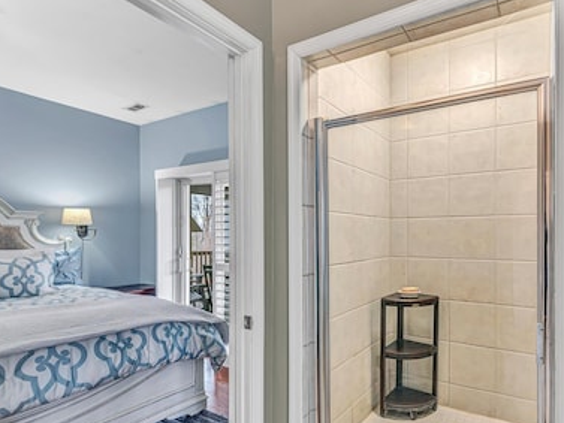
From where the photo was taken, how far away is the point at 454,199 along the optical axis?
2.40m

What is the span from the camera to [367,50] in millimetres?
1483

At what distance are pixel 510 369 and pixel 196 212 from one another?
3768 millimetres

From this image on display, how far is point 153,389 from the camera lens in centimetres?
250

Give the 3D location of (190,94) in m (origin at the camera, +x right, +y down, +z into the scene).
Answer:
(-0.83, -1.11, 4.07)

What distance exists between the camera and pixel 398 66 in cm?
268

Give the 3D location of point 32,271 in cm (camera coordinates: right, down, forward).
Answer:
(-204, 53, 360)

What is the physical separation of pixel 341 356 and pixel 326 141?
3.85ft

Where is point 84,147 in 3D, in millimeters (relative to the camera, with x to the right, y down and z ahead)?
(-2074, -665, 4712)

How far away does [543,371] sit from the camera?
99cm

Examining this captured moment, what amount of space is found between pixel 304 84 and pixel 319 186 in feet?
1.32

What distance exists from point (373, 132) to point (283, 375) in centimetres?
163

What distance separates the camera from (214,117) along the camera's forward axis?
4.39 meters

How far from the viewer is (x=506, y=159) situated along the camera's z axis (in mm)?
2195

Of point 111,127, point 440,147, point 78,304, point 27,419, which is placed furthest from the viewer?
point 111,127

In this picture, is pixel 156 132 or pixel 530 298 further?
pixel 156 132

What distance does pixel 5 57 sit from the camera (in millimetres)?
3445

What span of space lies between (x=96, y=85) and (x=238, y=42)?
2.87 meters

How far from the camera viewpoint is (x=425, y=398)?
92.1 inches

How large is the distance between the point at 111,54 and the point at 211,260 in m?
2.31

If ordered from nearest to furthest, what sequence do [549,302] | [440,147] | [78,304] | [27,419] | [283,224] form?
[549,302] → [283,224] → [27,419] → [440,147] → [78,304]

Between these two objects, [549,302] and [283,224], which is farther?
[283,224]

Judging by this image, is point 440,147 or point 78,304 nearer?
point 440,147
